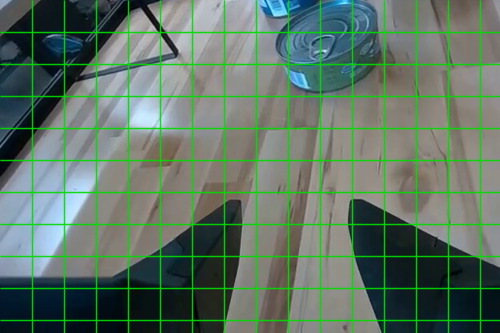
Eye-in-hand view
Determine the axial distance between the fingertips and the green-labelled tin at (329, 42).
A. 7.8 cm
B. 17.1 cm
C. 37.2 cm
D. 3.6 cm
B

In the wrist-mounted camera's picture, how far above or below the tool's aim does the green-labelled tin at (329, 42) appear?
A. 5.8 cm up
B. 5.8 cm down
A

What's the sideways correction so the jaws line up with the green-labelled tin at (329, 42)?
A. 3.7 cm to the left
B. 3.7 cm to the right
B

